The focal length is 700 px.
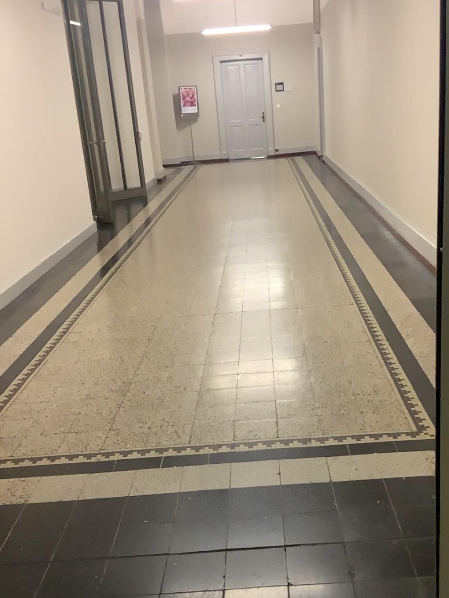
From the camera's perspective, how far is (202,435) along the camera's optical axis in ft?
10.4

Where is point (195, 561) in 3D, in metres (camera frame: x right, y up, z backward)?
(-0.10, -0.87, -2.29)

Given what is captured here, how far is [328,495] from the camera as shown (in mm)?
2617

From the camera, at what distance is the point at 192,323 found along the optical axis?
4770 millimetres

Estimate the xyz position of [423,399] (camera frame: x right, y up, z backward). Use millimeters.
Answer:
(963, -486, -3338)

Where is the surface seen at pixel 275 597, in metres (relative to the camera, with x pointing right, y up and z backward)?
(0.15, -0.90, -2.08)

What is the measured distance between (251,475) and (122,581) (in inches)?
29.8

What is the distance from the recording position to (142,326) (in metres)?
4.80

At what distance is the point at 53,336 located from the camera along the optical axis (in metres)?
4.82

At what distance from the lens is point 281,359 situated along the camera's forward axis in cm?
399

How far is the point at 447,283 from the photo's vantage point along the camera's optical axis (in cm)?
150

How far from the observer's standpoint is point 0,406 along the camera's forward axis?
3.72 metres

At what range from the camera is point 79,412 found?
3.52 meters

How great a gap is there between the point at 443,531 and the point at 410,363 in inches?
84.3

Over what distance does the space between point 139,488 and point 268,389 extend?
103cm
